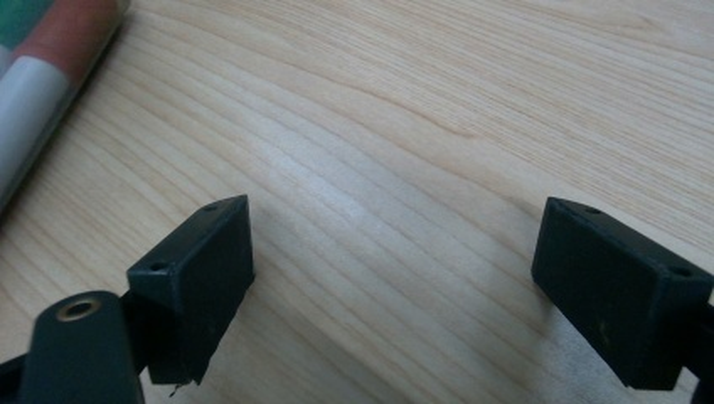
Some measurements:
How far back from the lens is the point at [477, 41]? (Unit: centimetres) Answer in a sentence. The camera's distance to the point at [477, 41] comes out to 14.6 cm.
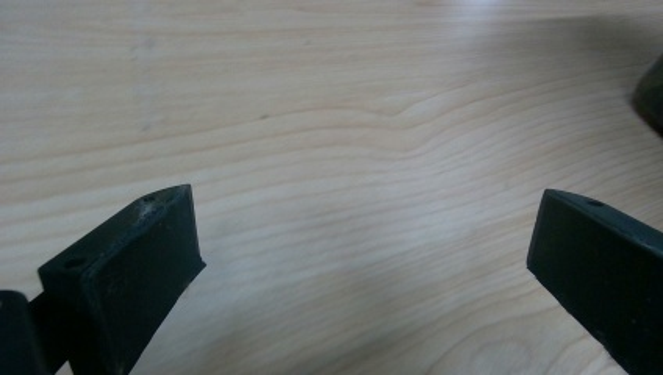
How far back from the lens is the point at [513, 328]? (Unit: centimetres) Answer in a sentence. The camera's distance to the point at [513, 328] comes out to 12.6 cm.
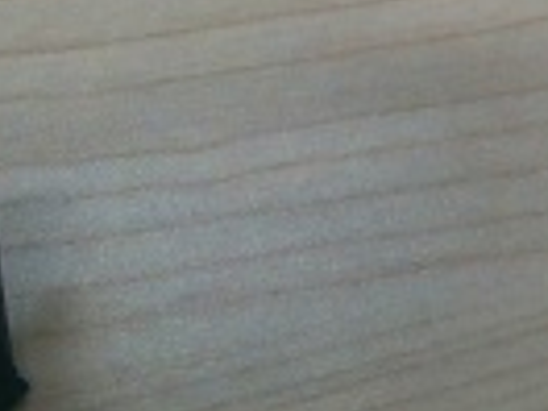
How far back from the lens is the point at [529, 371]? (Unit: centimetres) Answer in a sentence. The camera's distance to the point at [529, 371] comes out to 9.8 cm.
